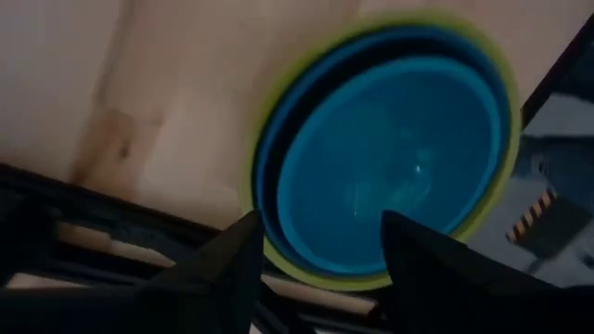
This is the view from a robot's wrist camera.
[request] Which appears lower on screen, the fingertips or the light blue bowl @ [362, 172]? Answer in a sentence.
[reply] The fingertips are lower in the picture.
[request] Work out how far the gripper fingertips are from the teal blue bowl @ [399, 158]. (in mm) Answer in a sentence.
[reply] The teal blue bowl @ [399, 158] lies roughly 141 mm from the fingertips.
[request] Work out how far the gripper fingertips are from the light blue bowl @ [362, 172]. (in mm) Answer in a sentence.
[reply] The light blue bowl @ [362, 172] lies roughly 128 mm from the fingertips.
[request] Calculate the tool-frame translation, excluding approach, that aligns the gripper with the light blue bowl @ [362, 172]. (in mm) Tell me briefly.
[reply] You'd move 38 mm right and 25 mm down.
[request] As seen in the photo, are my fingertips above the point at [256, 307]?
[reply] Yes.
